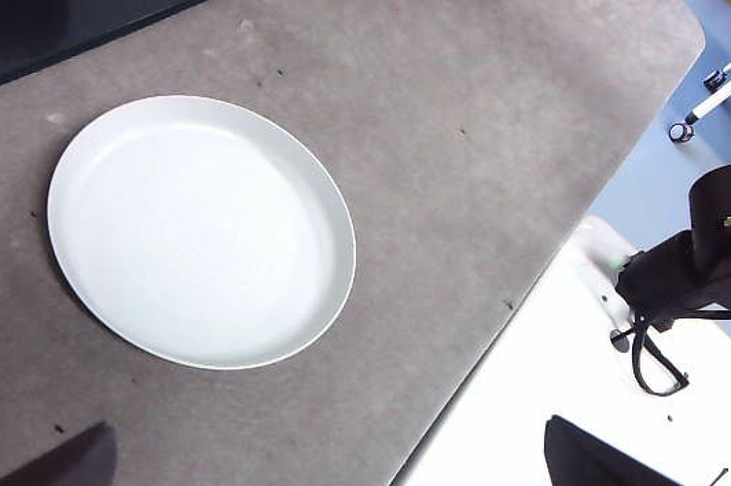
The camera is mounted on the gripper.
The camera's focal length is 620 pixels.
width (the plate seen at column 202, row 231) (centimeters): 18.8
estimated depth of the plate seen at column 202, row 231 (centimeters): 39.0
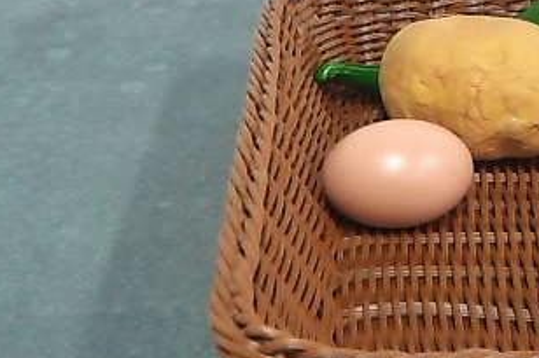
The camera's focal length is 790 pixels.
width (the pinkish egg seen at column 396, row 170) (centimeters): 5.9
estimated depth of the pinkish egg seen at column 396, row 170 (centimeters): 30.2
